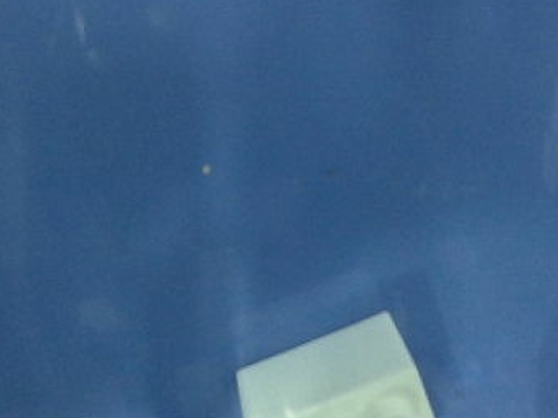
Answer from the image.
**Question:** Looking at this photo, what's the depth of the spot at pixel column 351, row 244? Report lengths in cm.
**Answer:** Roughly 14 cm

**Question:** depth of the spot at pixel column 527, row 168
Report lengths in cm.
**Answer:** Roughly 14 cm

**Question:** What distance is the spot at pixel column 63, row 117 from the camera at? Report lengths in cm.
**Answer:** Roughly 13 cm

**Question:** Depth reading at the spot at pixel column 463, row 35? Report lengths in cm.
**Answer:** Roughly 13 cm

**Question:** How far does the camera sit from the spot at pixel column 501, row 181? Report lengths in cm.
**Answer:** Roughly 14 cm

